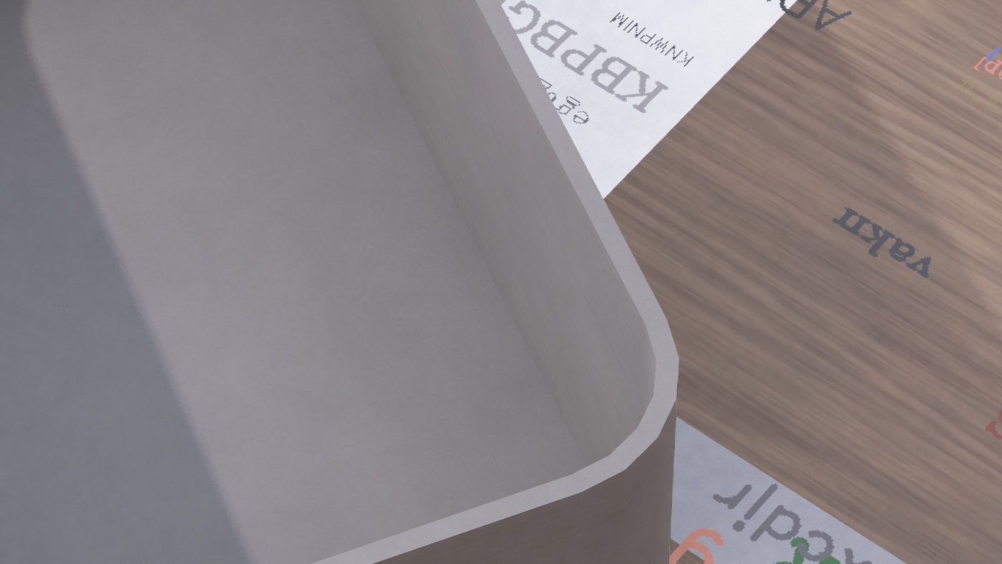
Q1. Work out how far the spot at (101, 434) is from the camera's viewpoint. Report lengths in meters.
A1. 0.876

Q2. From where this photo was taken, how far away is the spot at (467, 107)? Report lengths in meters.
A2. 0.871

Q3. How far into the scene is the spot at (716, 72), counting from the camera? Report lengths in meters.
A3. 0.937

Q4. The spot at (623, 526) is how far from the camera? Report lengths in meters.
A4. 0.781

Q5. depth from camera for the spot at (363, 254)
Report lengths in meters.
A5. 0.904

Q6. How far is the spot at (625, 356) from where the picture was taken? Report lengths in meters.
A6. 0.808

